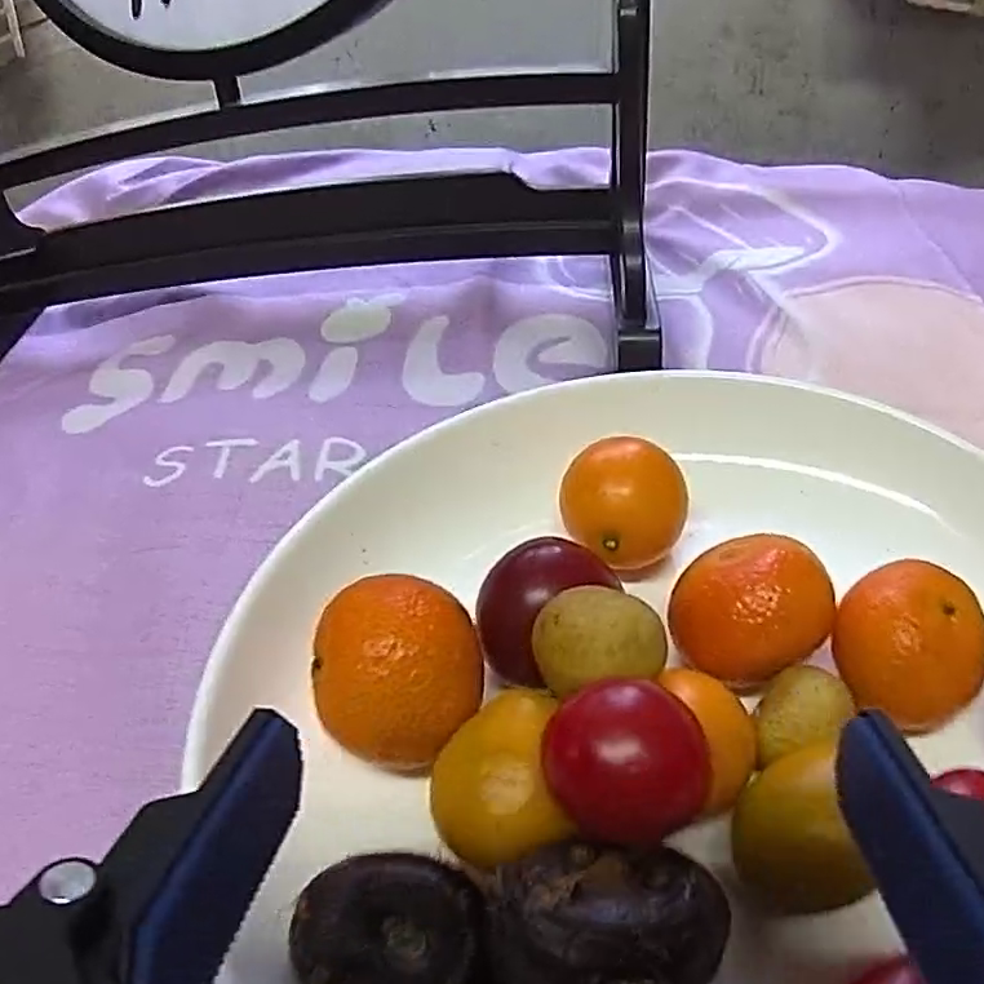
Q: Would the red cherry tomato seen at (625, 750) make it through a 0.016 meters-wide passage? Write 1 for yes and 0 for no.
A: 0
